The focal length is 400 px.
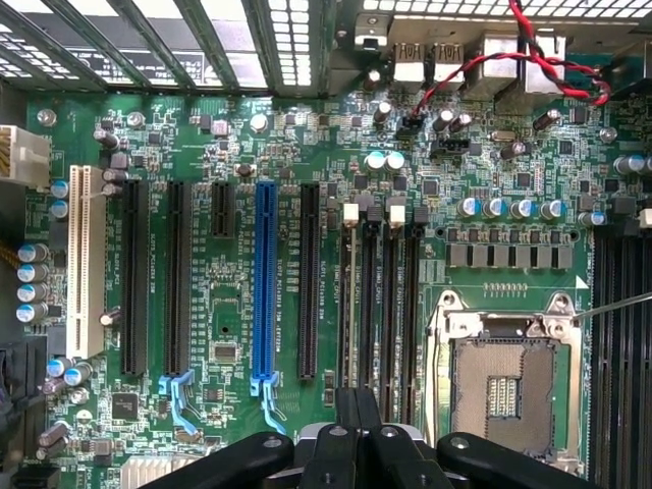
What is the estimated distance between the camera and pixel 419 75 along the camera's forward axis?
179mm

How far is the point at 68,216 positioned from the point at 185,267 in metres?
0.059

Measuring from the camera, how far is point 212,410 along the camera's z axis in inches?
7.62

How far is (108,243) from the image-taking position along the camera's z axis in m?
0.191

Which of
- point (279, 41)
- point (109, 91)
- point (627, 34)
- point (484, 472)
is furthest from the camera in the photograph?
point (109, 91)

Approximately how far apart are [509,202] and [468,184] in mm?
22

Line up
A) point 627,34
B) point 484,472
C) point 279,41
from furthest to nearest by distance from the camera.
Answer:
point 627,34 > point 279,41 > point 484,472

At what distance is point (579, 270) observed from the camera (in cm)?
19.7

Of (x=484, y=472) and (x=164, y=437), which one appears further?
(x=164, y=437)

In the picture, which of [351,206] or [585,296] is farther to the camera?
[585,296]

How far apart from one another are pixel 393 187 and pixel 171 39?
5.10 inches

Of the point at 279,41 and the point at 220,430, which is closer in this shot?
the point at 279,41

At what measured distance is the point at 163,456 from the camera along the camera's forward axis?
19.2 centimetres

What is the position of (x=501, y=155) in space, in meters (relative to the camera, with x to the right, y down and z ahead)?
(0.087, -0.046, 0.196)

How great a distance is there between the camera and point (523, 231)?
0.644ft

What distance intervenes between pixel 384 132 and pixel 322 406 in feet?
0.449

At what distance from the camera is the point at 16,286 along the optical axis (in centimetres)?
19.0

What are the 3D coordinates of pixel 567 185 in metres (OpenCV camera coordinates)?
(0.120, -0.031, 0.197)

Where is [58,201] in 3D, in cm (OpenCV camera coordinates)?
(-12.4, -2.2, 18.5)

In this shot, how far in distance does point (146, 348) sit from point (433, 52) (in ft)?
0.631

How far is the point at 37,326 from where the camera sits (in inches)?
7.49

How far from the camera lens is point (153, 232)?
0.192 m

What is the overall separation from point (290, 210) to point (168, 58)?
82mm
